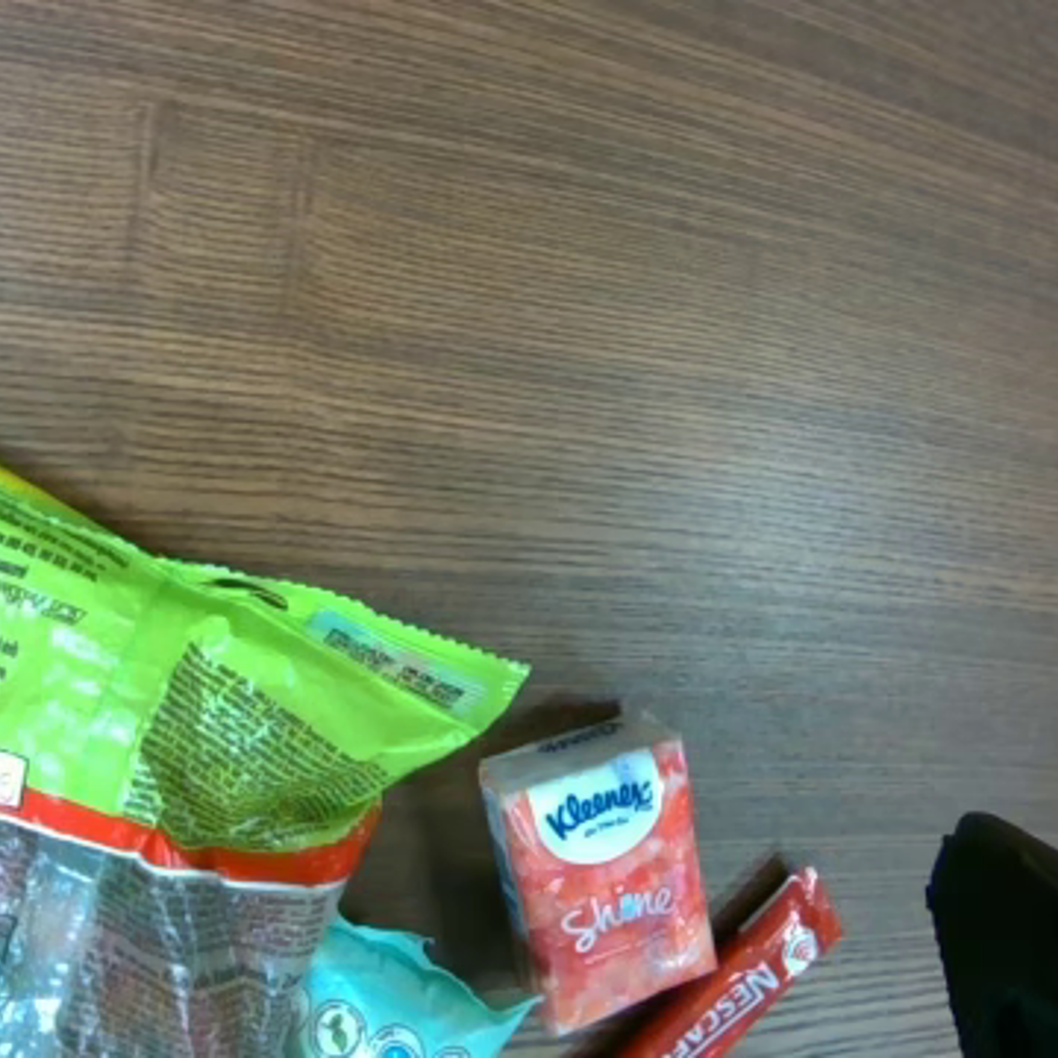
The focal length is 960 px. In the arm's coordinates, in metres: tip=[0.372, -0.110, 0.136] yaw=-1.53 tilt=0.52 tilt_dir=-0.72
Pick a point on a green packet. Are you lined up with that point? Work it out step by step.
Green packet: pixel (160, 706)
Spot straight below the gripper: (266, 648)
Offset right in the picture ≈ -0.021 m
Offset up in the picture ≈ -0.009 m
Picture right, in the arm's axes = (cos(yaw), sin(yaw)) = (cos(-1.53), sin(-1.53)) = (0.041, -0.999)
Picture up, in the arm's axes = (-sin(yaw), cos(yaw)) = (0.999, 0.041)
Move = offset right × picture right + offset up × picture up = -0.021 × (0.041, -0.999) + (-0.009) × (0.999, 0.041) = (-0.010, 0.021) m
New position = tip + move = (0.372, -0.110) + (-0.010, 0.021) = (0.362, -0.089) m
Distance to move = √((-0.010)² + 0.021²) = 0.023 m
Lined up (within 0.02 m)? 0.023 ≥ 0.02, so no
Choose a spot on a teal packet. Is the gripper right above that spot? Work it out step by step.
Teal packet: pixel (389, 1009)
Spot straight below the gripper: (266, 648)
Offset right in the picture ≈ 0.031 m
Offset up in the picture ≈ -0.094 m
Picture right, in the arm's axes = (cos(yaw), sin(yaw)) = (cos(-1.53), sin(-1.53)) = (0.041, -0.999)
Picture up, in the arm's axes = (-sin(yaw), cos(yaw)) = (0.999, 0.041)
Move = offset right × picture right + offset up × picture up = 0.031 × (0.041, -0.999) + (-0.094) × (0.999, 0.041) = (-0.093, -0.035) m
New position = tip + move = (0.372, -0.110) + (-0.093, -0.035) = (0.279, -0.145) m
Distance to move = √((-0.093)² + (-0.035)²) = 0.099 m
Lined up (within 0.02 m)? 0.099 ≥ 0.02, so no
